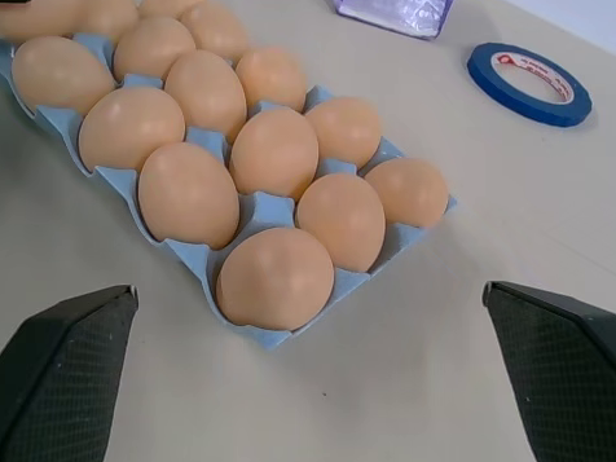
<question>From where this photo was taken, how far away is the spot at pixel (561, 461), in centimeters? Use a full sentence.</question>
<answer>From the lens, the spot at pixel (561, 461) is about 7.6 centimeters away.</answer>
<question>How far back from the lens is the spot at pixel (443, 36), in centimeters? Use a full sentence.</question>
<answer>The spot at pixel (443, 36) appears at a camera distance of 52.2 centimeters.</answer>
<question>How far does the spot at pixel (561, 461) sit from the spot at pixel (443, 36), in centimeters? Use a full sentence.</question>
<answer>From the spot at pixel (443, 36) to the spot at pixel (561, 461) it is 50.9 centimeters.</answer>
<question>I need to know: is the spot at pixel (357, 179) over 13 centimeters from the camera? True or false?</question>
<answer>True.</answer>
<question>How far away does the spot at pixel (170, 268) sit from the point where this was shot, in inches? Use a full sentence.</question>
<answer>Looking through the camera, the spot at pixel (170, 268) is about 9.2 inches away.</answer>
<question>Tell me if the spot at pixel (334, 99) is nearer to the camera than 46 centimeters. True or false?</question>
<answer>True.</answer>
